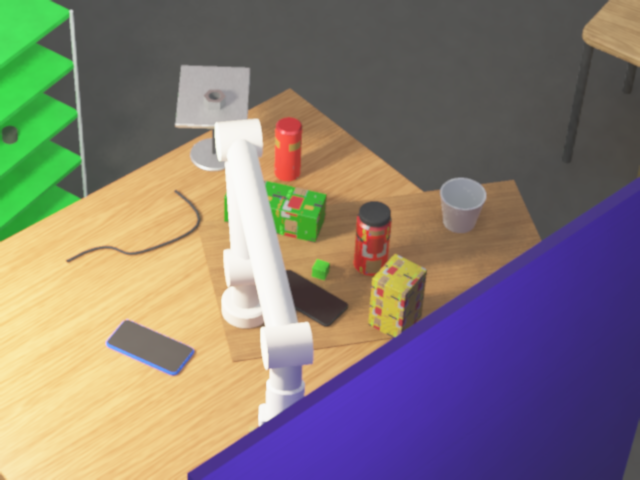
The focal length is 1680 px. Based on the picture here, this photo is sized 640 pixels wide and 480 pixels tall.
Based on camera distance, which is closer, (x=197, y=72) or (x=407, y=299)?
(x=407, y=299)

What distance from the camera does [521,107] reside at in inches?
195.30

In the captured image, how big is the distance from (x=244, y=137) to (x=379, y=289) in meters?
0.376

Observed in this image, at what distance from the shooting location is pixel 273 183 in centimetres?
330.6

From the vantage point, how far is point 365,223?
313.8 centimetres

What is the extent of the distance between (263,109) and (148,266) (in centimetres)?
51.5

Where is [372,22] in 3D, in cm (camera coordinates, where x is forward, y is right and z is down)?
(521.7, 16.3, -67.5)

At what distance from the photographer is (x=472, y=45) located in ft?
16.919

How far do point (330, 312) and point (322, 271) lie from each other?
0.093m

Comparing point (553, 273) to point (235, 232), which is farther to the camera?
point (235, 232)

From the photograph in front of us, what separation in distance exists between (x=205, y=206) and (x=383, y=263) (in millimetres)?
393

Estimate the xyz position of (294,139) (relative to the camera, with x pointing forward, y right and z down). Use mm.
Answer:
(3331, -51, -199)

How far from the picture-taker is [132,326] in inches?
122.48

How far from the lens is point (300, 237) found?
3291mm

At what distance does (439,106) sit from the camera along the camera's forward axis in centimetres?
494.9

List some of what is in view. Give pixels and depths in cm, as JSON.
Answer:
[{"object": "cup", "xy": [461, 204], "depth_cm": 335.8}, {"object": "can", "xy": [288, 149], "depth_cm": 334.7}]

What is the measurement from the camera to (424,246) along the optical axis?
3.297 m

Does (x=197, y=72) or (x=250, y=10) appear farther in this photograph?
(x=250, y=10)
